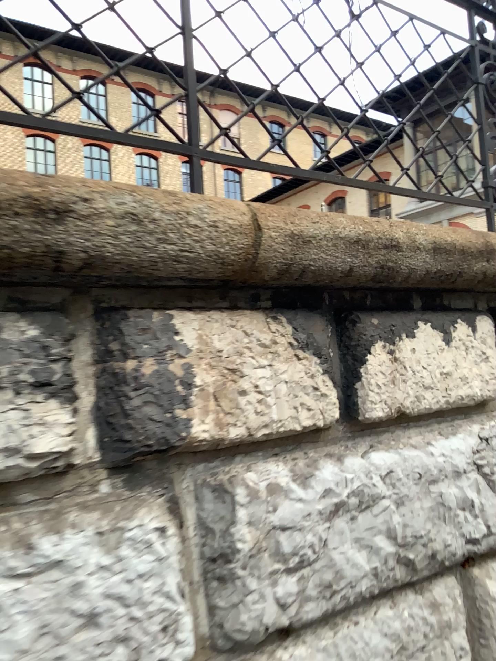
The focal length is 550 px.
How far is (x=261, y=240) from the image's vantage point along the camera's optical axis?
1.26 meters

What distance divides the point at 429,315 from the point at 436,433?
1.27 feet

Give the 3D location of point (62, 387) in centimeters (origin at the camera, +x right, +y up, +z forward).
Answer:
(-37, -13, 109)

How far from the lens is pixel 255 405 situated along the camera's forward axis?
1.34 m

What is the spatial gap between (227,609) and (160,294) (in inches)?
29.2

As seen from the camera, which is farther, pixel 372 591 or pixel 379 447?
pixel 379 447

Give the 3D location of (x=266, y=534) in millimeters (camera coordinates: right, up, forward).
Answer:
(45, -499, 1291)

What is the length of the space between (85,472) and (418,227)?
1.11 metres

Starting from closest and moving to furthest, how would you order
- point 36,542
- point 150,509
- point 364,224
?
point 36,542 < point 150,509 < point 364,224

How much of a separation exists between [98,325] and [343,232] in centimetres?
65

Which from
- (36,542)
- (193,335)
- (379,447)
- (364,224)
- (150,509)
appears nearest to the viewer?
(36,542)

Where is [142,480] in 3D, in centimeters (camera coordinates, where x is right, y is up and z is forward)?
(-23, -35, 122)

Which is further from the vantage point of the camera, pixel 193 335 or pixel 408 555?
pixel 408 555

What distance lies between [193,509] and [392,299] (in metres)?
0.94

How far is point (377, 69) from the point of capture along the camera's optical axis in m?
1.89

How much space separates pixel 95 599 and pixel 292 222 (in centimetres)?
90

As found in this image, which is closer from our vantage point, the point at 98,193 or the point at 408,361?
the point at 98,193

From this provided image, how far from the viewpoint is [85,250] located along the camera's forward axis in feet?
3.42

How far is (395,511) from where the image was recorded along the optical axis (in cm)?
152

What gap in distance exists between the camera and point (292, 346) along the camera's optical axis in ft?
4.74

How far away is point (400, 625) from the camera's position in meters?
1.49

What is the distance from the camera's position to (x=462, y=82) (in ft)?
7.01

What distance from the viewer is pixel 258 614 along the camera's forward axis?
4.10ft
